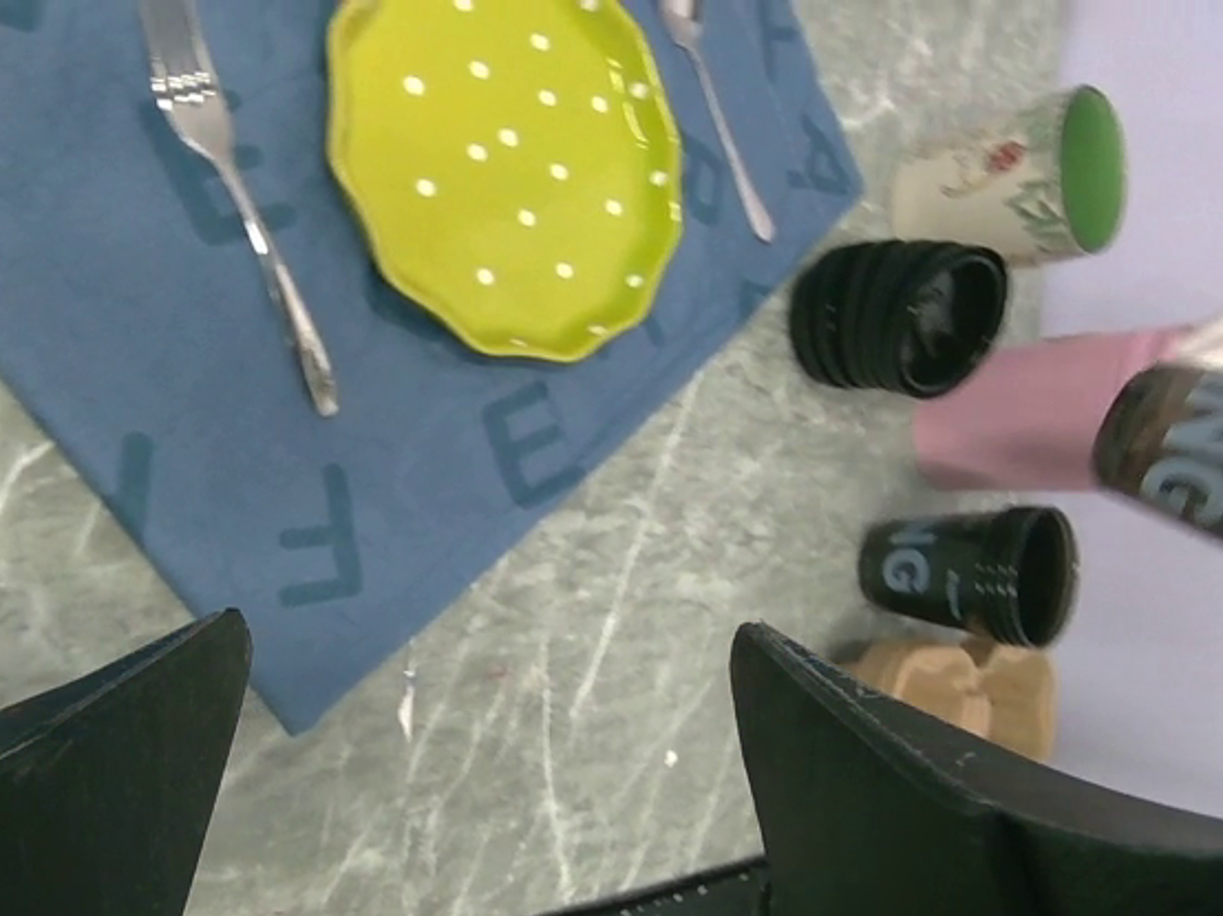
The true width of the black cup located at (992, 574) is 2.8 inches.
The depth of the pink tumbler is 22.8 inches.
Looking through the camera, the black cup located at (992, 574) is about 20.1 inches away.
